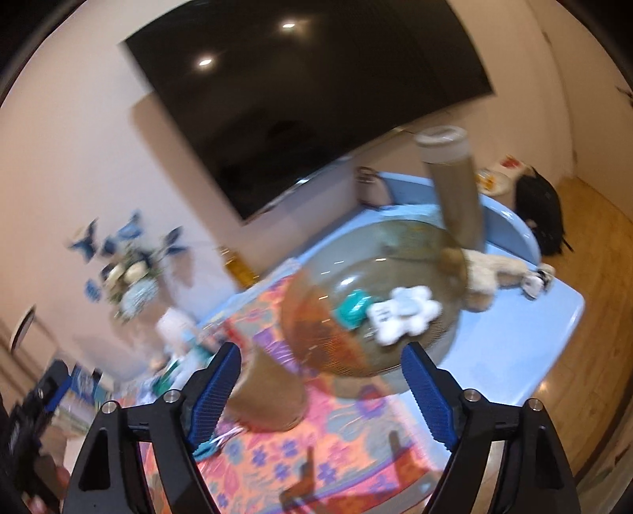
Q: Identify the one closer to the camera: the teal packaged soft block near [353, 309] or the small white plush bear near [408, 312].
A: the small white plush bear
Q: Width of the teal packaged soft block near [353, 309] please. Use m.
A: 0.044 meters
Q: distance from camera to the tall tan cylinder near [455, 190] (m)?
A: 0.267 meters
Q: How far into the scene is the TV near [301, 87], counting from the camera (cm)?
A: 38.2 centimeters
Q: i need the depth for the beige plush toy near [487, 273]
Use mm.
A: 261 millimeters
